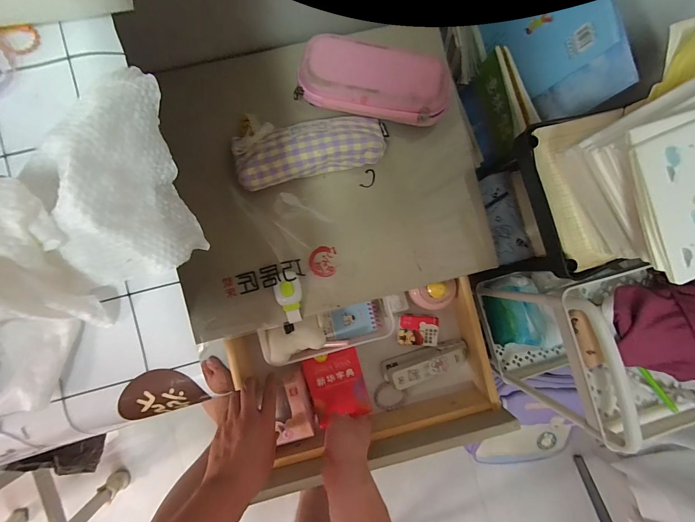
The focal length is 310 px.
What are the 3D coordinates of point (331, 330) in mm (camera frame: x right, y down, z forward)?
(-28, 122, 557)

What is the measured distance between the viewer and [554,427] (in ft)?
2.79

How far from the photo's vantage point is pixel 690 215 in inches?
11.52

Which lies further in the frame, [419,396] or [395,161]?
[419,396]

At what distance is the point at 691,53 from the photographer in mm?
374

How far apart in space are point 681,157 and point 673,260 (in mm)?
94

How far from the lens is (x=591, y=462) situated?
0.94 m

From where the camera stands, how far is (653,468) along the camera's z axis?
79.0 centimetres

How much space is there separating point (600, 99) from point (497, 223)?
26.3 centimetres

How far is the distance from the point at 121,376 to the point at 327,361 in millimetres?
403

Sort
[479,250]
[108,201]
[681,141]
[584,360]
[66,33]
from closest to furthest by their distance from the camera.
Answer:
[108,201] → [66,33] → [681,141] → [584,360] → [479,250]

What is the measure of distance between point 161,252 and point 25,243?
2.28 inches

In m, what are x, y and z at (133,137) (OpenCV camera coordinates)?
(-0.119, -0.069, 0.176)

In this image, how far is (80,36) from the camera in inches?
7.50

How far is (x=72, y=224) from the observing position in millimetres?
158

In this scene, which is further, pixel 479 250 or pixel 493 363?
pixel 493 363

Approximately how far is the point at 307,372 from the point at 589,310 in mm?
427

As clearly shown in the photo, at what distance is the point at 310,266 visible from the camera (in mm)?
466

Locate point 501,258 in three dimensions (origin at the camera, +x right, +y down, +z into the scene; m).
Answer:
(0.325, -0.004, 0.664)

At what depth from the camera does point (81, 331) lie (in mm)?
184

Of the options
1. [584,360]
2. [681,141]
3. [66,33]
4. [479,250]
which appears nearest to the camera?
[66,33]

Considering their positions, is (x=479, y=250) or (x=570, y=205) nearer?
(x=570, y=205)

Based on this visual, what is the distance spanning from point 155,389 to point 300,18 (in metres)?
0.53
